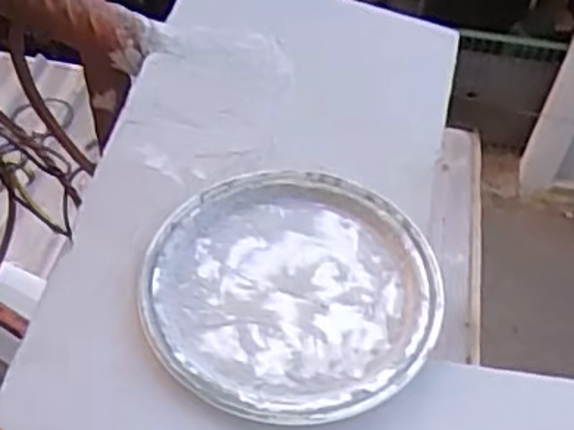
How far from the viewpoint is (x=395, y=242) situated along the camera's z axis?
1.722ft

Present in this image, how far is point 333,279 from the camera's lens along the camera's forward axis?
20.00 inches

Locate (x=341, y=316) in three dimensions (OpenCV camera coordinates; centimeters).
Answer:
(3.2, 6.0, 49.1)

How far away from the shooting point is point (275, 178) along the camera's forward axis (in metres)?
0.55

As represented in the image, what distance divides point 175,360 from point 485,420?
0.17m

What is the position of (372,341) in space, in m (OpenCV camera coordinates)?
(0.049, 0.073, 0.481)

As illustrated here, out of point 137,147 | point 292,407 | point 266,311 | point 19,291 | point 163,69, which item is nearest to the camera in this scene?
point 292,407

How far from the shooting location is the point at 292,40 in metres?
0.65

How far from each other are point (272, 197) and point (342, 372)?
13.3 cm

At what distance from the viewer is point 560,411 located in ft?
1.47

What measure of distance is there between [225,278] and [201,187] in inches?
2.86

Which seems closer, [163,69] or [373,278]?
[373,278]

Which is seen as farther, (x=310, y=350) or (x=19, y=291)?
(x=19, y=291)

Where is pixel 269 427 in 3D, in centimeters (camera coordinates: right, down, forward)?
(-0.9, 11.5, 44.1)

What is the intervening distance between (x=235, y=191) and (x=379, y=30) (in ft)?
0.72

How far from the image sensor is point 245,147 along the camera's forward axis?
583mm

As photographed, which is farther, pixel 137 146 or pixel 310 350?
pixel 137 146

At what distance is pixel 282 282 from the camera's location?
19.81 inches

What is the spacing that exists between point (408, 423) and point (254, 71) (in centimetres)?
31.4

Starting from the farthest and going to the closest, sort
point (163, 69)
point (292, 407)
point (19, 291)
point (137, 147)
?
1. point (19, 291)
2. point (163, 69)
3. point (137, 147)
4. point (292, 407)

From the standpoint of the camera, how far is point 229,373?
0.46m

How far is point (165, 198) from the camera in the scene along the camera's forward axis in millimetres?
552

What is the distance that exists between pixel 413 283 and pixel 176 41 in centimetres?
28.6
